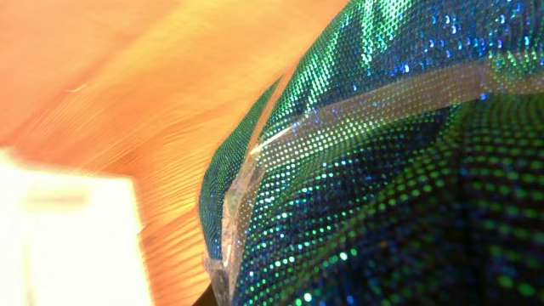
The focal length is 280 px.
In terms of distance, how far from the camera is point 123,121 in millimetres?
369

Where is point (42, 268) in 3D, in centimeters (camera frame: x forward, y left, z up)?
(40.1, 33.3, -17.1)

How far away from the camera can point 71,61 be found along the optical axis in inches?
15.73

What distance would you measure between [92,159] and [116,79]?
0.119 meters

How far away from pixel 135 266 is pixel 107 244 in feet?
0.189

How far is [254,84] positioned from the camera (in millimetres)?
282

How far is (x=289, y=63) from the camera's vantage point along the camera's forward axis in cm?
26.6

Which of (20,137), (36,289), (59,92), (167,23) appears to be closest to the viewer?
(167,23)

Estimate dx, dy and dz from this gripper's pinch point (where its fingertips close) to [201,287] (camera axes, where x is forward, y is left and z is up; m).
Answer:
(0.191, 0.071, -0.107)

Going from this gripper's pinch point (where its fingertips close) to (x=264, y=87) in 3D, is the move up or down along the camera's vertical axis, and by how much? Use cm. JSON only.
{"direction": "up", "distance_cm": 9.9}

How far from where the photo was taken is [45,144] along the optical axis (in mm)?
455

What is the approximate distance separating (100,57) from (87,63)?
0.025m

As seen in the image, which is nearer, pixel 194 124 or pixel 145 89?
pixel 194 124

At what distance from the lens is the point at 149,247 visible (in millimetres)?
325

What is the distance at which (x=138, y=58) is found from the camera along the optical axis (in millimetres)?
370

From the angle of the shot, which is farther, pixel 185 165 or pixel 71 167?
pixel 71 167

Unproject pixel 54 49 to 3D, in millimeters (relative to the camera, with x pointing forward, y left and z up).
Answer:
(373, 293, 140)

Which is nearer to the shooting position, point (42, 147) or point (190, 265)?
point (190, 265)

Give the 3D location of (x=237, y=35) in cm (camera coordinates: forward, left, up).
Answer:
(29.8, 3.5, 12.6)

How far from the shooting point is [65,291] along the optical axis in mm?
380

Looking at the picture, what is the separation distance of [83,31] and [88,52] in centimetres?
4.0

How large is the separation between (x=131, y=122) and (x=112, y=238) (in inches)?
5.92

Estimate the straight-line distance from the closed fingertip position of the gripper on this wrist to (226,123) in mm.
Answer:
213

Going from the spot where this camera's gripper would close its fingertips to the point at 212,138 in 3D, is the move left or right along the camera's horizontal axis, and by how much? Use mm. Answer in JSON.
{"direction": "left", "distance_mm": 62}

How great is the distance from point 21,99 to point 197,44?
1.118 feet

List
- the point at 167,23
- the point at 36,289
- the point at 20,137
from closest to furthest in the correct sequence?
the point at 167,23 < the point at 36,289 < the point at 20,137

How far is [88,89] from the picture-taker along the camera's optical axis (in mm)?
414
